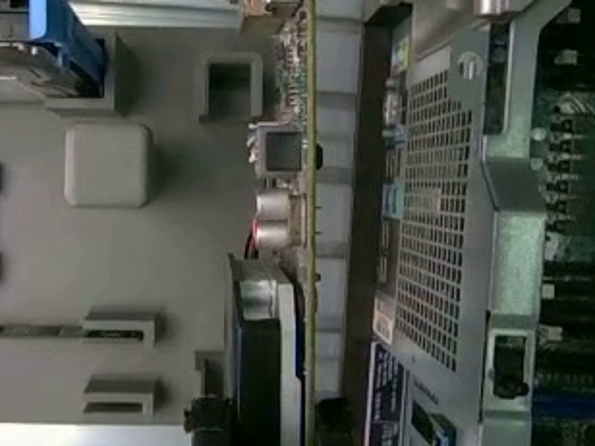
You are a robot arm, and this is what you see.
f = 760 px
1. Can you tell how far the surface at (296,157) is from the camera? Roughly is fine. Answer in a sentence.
The surface at (296,157) lies at roughly 155 mm from the camera.
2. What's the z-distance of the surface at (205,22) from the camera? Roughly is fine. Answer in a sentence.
From the look of it, the surface at (205,22) is 396 mm from the camera.
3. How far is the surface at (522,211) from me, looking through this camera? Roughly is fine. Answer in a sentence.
From the viewpoint of this photo, the surface at (522,211) is 245 mm away.
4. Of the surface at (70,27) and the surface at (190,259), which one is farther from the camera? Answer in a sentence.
Of the surface at (190,259) and the surface at (70,27), the camera is farther from the surface at (190,259).
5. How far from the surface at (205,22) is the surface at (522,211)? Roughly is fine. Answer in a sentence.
The Euclidean distance from the surface at (522,211) to the surface at (205,22) measures 218 mm.
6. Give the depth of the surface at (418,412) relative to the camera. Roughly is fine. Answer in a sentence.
The estimated depth of the surface at (418,412) from the camera is 356 mm.
